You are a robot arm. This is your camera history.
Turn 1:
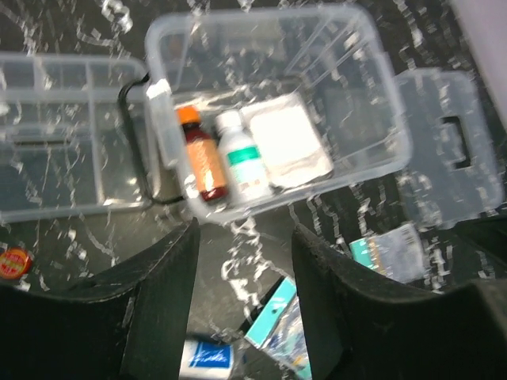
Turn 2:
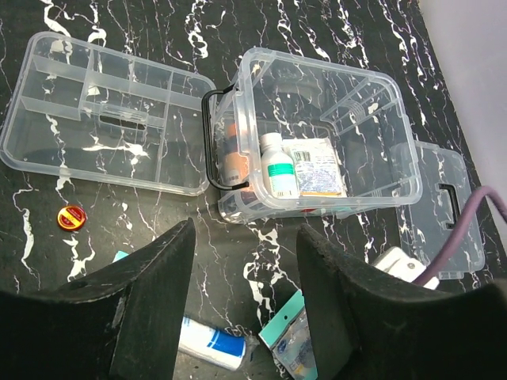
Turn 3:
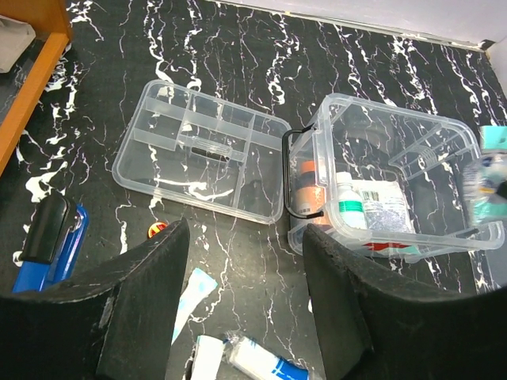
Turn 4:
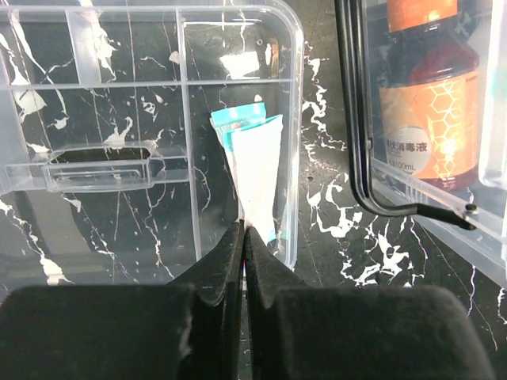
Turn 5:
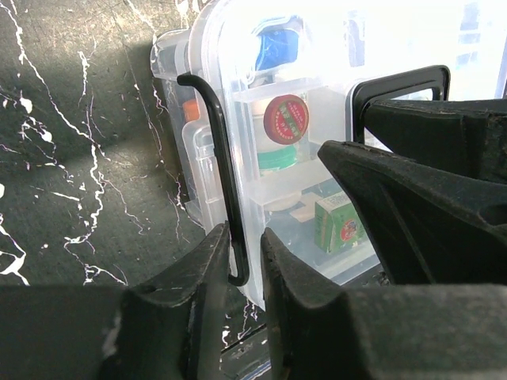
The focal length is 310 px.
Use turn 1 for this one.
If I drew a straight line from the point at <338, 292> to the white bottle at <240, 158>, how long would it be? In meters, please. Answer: The distance is about 0.256 m.
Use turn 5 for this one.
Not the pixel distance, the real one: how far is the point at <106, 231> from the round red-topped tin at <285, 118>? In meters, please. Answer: Looks like 0.176 m.
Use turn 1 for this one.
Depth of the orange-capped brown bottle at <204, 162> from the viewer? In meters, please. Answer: Maybe 0.307 m.
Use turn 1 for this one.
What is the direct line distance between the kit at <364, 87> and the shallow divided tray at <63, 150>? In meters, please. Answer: Just about 0.317 m.
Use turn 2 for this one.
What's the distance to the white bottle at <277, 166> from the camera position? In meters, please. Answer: The depth is 0.379 m.
